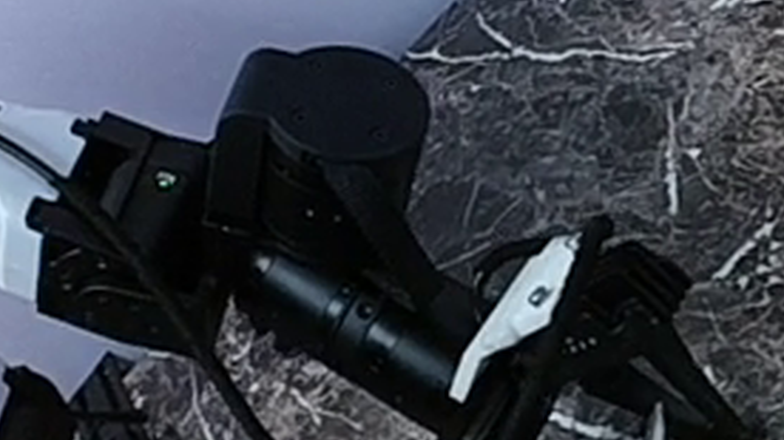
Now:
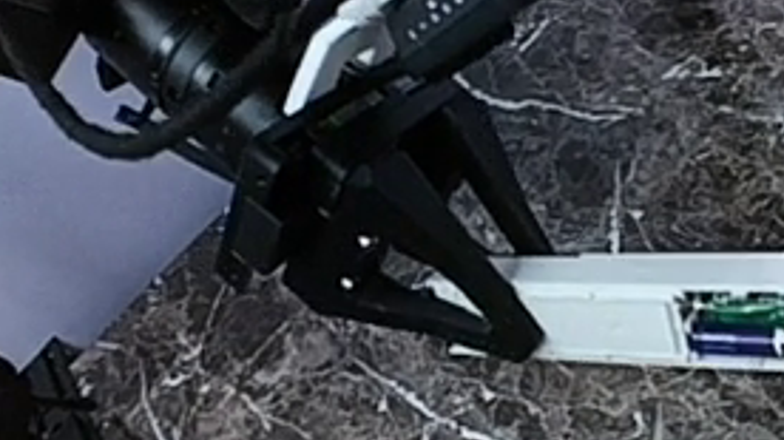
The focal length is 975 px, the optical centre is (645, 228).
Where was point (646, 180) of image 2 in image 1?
[701, 115]
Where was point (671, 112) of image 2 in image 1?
[723, 42]
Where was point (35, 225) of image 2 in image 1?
hidden
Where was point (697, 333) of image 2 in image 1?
moved
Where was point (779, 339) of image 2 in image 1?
moved
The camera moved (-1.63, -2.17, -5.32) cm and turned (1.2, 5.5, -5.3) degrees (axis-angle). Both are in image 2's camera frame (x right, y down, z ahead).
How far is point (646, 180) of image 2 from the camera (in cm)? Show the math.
In image 1: (701, 115)
Lens distortion: small
With the camera's turn undone = (701, 115) rotated by (-1.2, -5.5, 5.3) degrees = (617, 137)
Parallax in y = 137 − 180 = -43 px
Pixels from centre = 137 − 228 = -91 px
Depth = (focal length × move down − pixels from centre × move ahead) ÷ parallax = (975 × (-2.17) − (-91) × (-5.32)) ÷ (-43) = (-2115.75 − 484.12) ÷ (-43) = -2599.87 ÷ (-43) = 60.5 cm
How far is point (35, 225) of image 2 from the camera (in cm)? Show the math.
In image 1: hidden, so can't triangulate
Depth ≈ 70.1 cm
